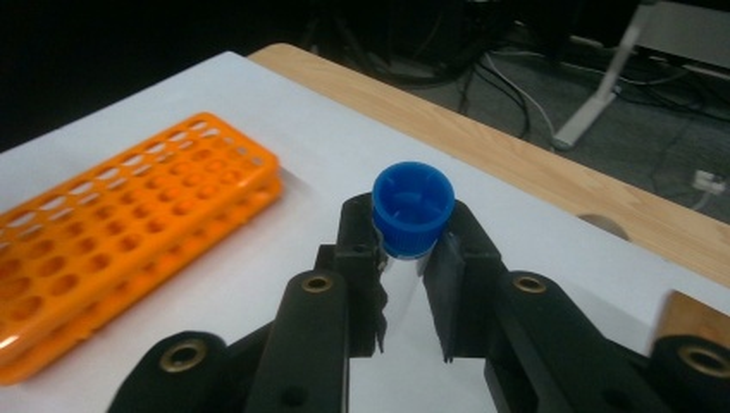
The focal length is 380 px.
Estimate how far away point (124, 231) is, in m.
0.278
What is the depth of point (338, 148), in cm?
40.8
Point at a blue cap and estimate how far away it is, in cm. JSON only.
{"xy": [412, 188], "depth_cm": 9.3}
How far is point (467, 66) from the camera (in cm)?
168.8
